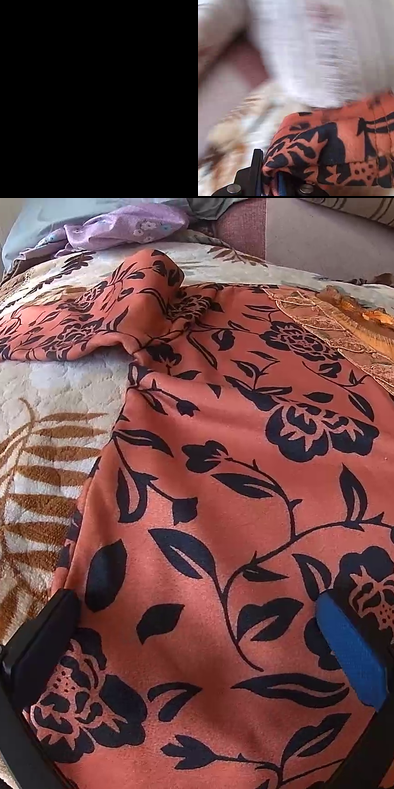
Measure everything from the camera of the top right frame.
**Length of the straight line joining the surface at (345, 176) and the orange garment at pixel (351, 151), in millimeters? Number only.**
15

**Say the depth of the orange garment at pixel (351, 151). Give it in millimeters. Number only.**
93

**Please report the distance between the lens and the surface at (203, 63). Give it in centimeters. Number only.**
42.8

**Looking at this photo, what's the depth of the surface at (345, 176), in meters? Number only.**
0.091

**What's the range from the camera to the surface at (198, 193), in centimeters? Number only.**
37.8

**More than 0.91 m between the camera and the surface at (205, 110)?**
no

